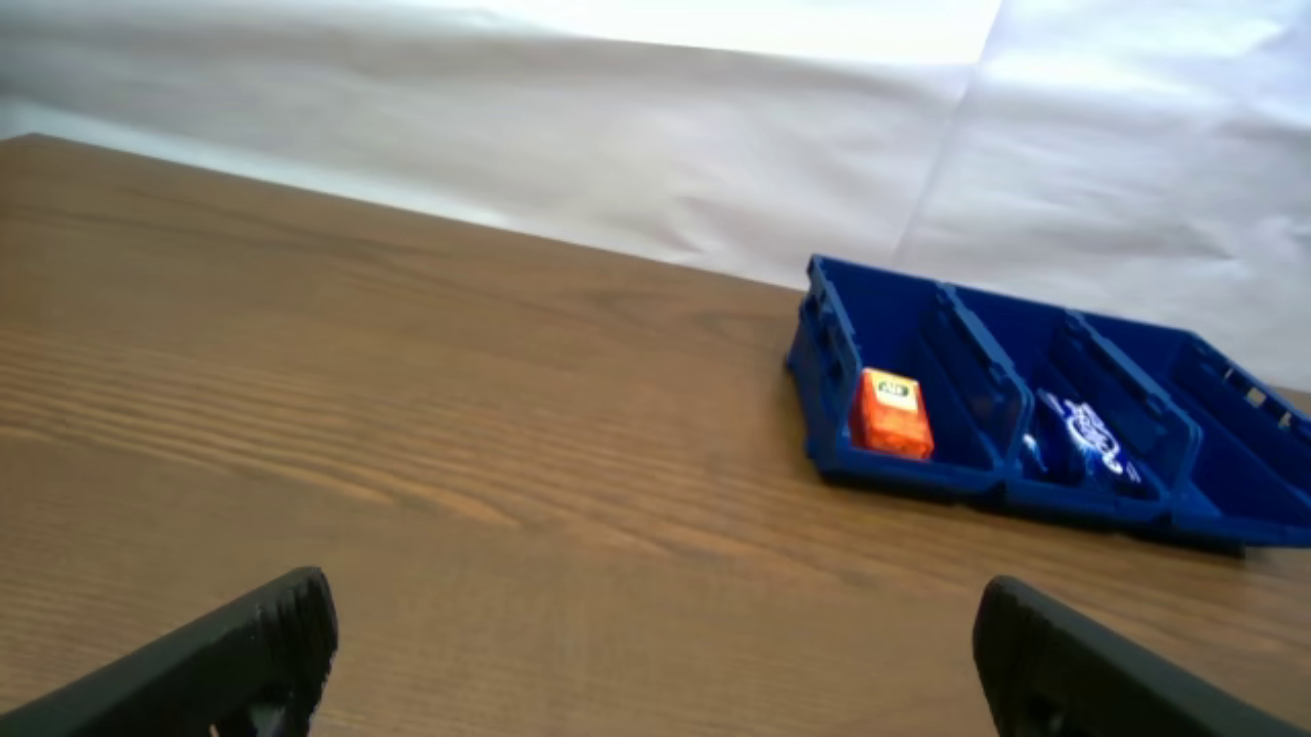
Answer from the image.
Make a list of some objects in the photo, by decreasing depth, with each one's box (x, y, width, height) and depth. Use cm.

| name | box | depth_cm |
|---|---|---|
| blue plastic bin | [787, 256, 243, 241] | 49.1 |
| blue plastic bin | [959, 287, 241, 237] | 47.7 |
| blue plastic bin | [1088, 315, 223, 232] | 41.3 |
| blue snack package | [1022, 389, 125, 108] | 38.4 |
| orange box | [850, 368, 84, 91] | 38.1 |

